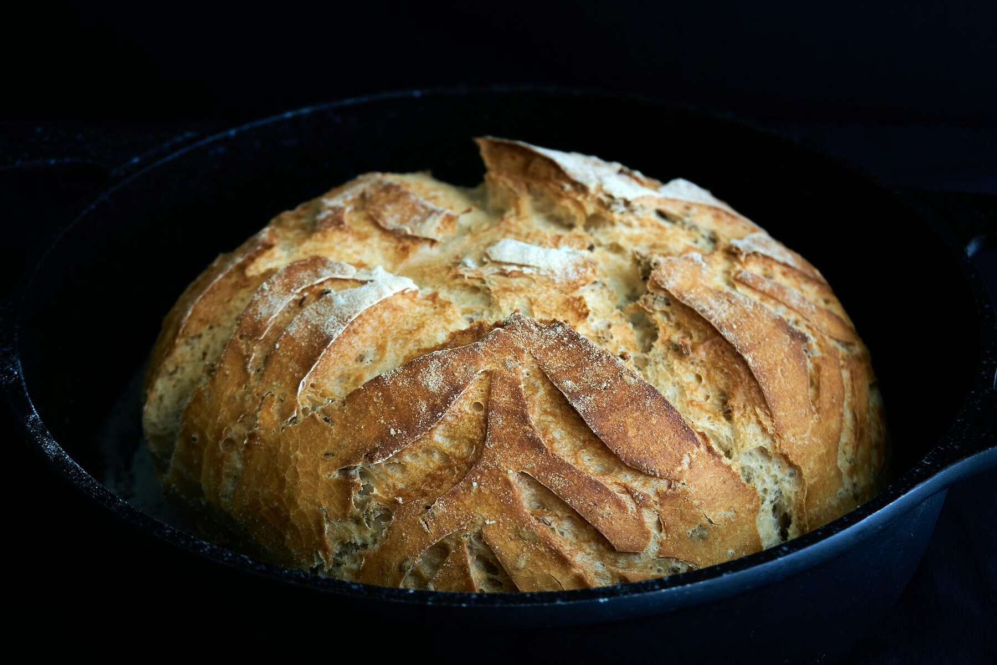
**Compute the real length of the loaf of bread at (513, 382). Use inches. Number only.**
8.5

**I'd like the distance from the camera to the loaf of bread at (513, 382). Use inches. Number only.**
17.3

